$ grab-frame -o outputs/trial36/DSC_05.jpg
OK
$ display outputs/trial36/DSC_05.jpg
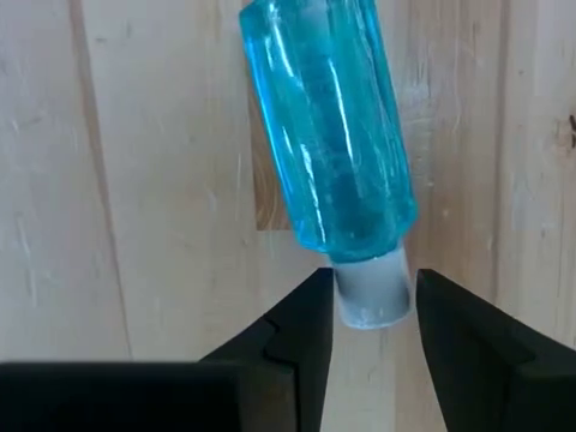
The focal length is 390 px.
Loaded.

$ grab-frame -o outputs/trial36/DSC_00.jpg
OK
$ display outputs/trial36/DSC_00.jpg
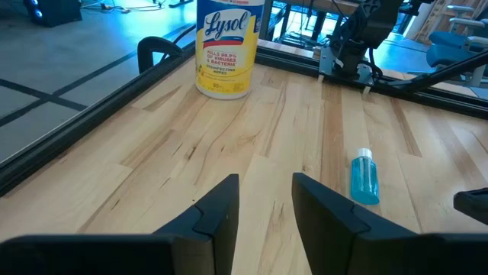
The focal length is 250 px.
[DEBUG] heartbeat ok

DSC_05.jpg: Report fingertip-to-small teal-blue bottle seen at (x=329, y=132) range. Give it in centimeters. approximately 4.3 centimetres
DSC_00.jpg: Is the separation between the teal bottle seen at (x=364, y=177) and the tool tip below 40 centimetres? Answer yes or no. yes
